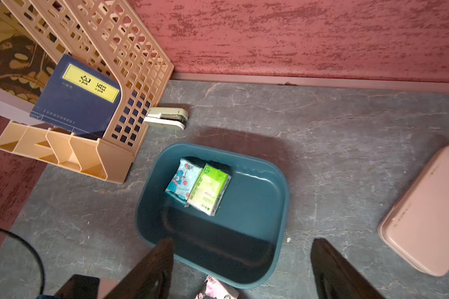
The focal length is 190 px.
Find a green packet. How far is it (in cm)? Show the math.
Position in the image: (212, 181)
Edges: (195, 183), (222, 196)
Span in the image = sqrt((222 - 195)^2 + (196 - 183)^2) = 30 px
Real span ≈ 5.4 cm
Distance from the camera = focal length * real span / span in the image = 190 * 5.4 / 30 = 34.2 cm
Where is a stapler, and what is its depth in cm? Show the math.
Position in the image: (171, 117)
Edges: (148, 111), (187, 120)
Span in the image = sqrt((187 - 148)^2 + (120 - 111)^2) = 40 px
Real span ≈ 9.5 cm
Distance from the camera = focal length * real span / span in the image = 190 * 9.5 / 40 = 45.1 cm
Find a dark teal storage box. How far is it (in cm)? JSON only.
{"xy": [229, 244], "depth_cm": 31.7}
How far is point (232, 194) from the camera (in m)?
0.347
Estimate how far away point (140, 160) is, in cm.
43.4
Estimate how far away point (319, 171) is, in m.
0.325
